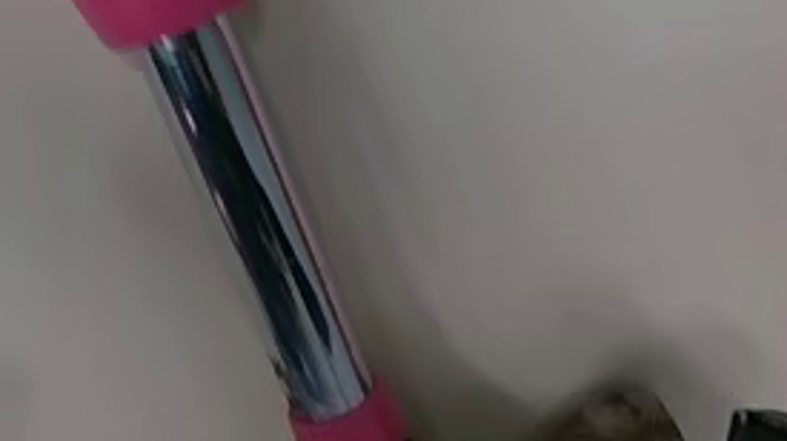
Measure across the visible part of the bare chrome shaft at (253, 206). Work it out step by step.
Actual size ≈ 4.1 cm
Endpoints: (184, 36), (339, 415)
Apparent size = √((339 - 184)² + (415 - 36)²) = 409 px
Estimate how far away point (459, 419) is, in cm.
12.8
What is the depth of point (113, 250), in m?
0.114
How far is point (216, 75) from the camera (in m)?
0.100
